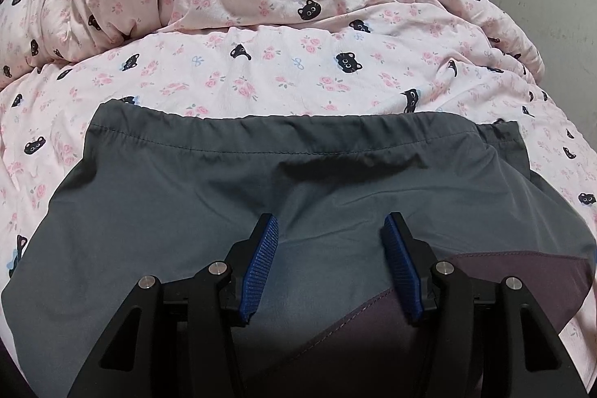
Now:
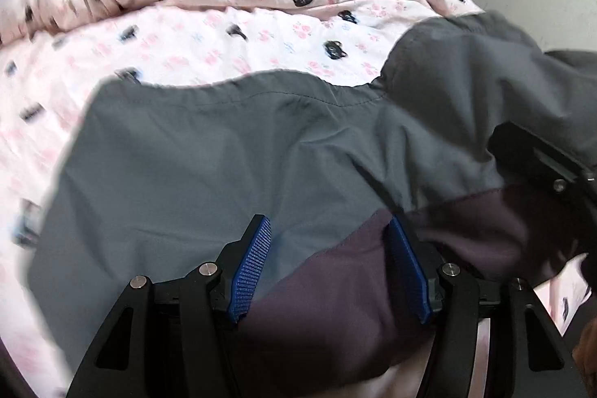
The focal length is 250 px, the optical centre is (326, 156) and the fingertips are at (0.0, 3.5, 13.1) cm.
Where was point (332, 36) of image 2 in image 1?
[344, 48]
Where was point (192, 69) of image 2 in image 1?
[191, 94]
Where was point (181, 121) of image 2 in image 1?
[180, 147]
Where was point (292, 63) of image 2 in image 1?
[302, 80]
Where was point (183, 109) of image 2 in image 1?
[182, 135]
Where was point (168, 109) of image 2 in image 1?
[166, 136]
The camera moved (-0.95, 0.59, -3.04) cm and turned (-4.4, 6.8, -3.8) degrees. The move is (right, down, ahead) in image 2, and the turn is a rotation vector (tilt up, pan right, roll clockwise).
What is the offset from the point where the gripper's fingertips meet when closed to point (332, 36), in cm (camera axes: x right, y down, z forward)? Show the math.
Match in image 1: (344, 48)
Lens distortion: too large to triangulate
Depth by eye ≈ 31.0 cm
Right of the camera ≈ 0.8 cm
Down from the camera ≈ -16.2 cm
From the fingertips = (right, down, depth) − fingertips = (0.8, -16.2, 31.0) − (0.0, 3.5, 13.1) = (0.8, -19.7, 17.9) cm
If I closed now, would that point be between the fingertips? no
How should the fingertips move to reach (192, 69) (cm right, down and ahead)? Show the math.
Match in image 1: (191, 94)
Lens distortion: too large to triangulate
Depth by eye ≈ 20.5 cm
Right of the camera ≈ -12.9 cm
Down from the camera ≈ -8.4 cm
From the fingertips = (right, down, depth) − fingertips = (-12.9, -8.4, 20.5) − (0.0, 3.5, 13.1) = (-12.9, -11.9, 7.4) cm
If I closed now, would that point be between the fingertips? no
